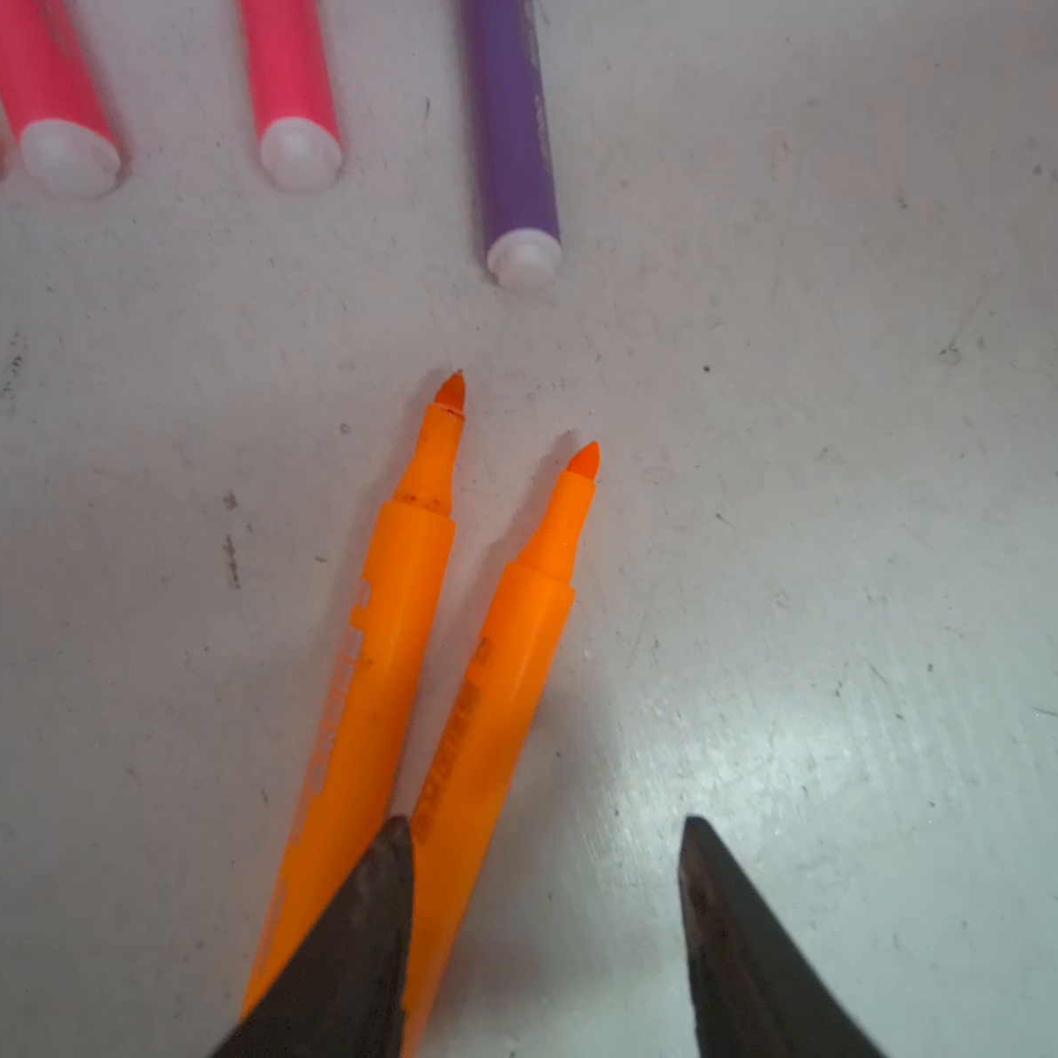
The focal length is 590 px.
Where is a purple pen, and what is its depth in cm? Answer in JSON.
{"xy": [513, 137], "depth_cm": 12.0}
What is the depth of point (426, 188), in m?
0.13
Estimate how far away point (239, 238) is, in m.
0.12
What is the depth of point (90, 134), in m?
0.11
